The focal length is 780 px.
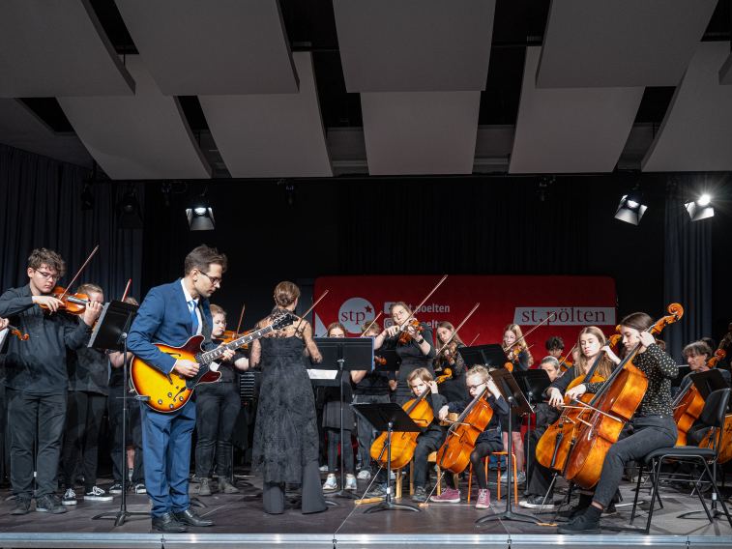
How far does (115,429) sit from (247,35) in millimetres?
3557

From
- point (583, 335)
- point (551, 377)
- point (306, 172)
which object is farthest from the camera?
point (306, 172)

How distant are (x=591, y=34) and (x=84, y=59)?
4.24 m

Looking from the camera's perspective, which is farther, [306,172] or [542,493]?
[306,172]

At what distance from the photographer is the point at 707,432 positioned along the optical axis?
262 inches

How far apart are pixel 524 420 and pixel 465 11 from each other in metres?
3.57

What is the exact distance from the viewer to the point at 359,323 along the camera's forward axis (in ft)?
34.1

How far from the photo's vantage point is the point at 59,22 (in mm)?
6292

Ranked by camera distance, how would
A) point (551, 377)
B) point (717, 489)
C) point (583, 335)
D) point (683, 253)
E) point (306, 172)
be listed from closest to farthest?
point (717, 489), point (583, 335), point (551, 377), point (306, 172), point (683, 253)

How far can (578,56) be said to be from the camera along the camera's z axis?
259 inches

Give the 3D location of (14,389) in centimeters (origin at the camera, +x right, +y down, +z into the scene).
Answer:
(-243, 79, 539)

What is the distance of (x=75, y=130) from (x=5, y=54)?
150 centimetres

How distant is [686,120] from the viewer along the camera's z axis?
7.78m

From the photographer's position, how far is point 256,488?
22.4 feet

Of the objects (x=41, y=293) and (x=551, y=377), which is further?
(x=551, y=377)

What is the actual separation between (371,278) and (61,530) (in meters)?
6.21

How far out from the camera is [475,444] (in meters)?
6.08

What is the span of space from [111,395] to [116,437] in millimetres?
542

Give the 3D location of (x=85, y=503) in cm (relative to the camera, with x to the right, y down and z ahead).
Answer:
(-214, 175, 596)

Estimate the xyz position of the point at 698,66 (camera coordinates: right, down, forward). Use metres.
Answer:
(3.13, -1.96, 7.35)

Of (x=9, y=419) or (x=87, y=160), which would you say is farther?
(x=87, y=160)

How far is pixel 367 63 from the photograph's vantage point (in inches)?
263

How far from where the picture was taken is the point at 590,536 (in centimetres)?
457
